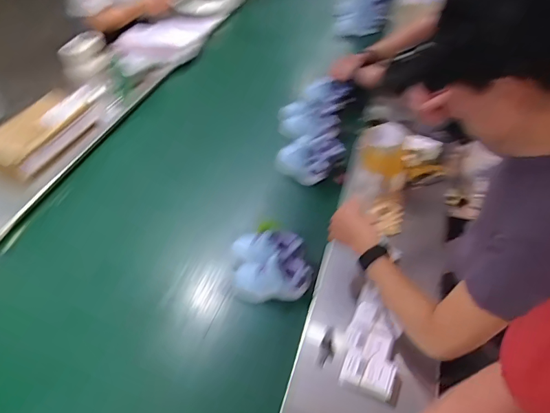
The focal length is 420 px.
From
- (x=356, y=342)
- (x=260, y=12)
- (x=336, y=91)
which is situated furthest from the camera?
(x=260, y=12)

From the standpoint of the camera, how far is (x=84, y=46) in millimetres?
1211

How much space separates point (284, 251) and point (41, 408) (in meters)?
0.749

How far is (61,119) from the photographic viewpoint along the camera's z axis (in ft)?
3.844

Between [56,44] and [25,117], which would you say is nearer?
[25,117]

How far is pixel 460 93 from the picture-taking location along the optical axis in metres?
0.580

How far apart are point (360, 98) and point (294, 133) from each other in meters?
0.241

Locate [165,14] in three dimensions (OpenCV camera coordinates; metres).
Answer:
(-0.442, -0.772, 1.696)

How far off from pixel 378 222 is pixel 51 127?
35.81 inches

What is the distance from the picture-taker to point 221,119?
6.563 feet

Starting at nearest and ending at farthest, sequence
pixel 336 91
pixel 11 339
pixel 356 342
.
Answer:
pixel 356 342
pixel 11 339
pixel 336 91

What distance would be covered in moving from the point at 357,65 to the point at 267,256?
0.757m

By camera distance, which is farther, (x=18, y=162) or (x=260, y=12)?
(x=260, y=12)

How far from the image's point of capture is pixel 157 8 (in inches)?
65.27

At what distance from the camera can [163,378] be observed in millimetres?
1194

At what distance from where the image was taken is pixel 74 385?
1098 mm

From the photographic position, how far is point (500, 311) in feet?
1.862

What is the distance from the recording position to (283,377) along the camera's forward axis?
1.235m

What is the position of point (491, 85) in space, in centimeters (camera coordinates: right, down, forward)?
(29.2, -16.3, 56.7)

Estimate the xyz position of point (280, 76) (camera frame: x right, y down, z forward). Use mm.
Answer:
(26, -567, 1841)

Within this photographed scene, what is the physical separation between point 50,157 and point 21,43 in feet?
3.744

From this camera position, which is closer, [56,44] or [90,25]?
[90,25]

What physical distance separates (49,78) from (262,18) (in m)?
1.192
